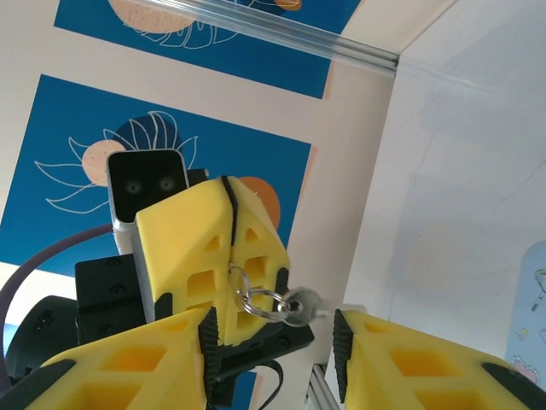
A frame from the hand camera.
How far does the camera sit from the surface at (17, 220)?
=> roughly 71.2 cm
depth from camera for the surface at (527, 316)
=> roughly 19.9 cm
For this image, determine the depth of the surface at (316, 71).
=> roughly 78.5 cm
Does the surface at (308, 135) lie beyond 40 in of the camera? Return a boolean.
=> false
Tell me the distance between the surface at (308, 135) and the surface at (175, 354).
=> roughly 74.5 cm
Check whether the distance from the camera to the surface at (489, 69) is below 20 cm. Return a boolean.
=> false
